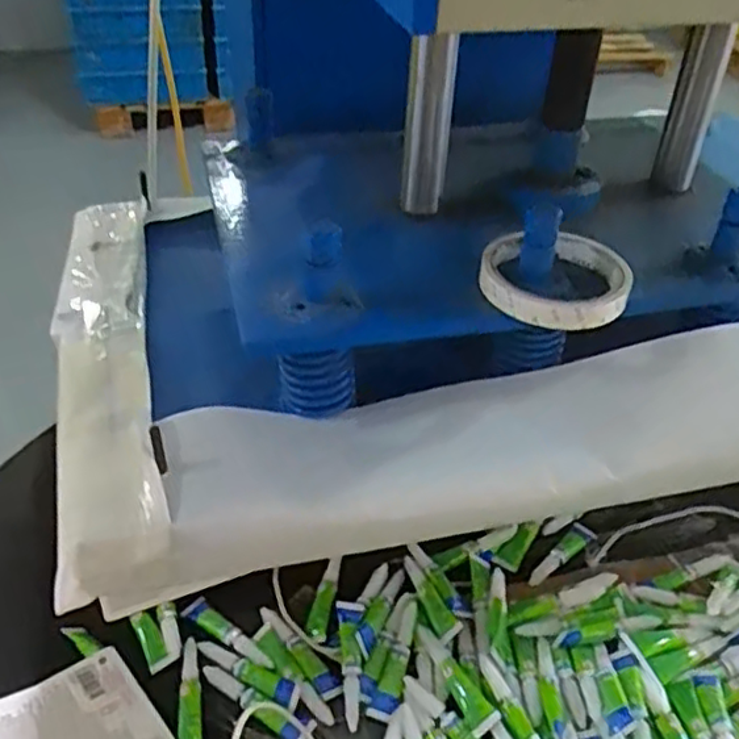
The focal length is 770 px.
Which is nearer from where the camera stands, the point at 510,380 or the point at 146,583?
the point at 146,583

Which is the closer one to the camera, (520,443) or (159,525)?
(159,525)

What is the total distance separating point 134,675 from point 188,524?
162 millimetres

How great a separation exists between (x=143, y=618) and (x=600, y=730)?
0.311 m

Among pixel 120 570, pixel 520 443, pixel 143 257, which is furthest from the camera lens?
pixel 143 257

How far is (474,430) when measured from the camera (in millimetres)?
467

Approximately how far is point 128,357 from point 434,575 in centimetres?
27.0

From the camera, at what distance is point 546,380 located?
0.488m

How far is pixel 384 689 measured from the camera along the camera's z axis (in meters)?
0.508

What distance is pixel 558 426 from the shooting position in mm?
469

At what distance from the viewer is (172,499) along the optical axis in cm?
43.0

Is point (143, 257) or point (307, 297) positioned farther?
point (143, 257)

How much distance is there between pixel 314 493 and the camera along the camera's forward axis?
43.6cm

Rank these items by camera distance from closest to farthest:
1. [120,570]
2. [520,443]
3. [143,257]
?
1. [120,570]
2. [520,443]
3. [143,257]

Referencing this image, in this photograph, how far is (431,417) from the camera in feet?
1.552

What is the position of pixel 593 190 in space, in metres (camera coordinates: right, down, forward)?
(0.161, -0.129, 0.553)

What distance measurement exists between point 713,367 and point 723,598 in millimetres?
193

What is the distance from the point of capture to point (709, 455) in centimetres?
47.6

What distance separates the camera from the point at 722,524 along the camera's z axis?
2.080ft

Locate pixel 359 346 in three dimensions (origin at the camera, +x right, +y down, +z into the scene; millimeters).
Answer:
(-6, -14, 457)

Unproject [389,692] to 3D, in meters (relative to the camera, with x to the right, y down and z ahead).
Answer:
(0.013, 0.212, 0.508)

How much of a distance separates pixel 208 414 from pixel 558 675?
285 millimetres

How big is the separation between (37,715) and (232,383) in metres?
0.235
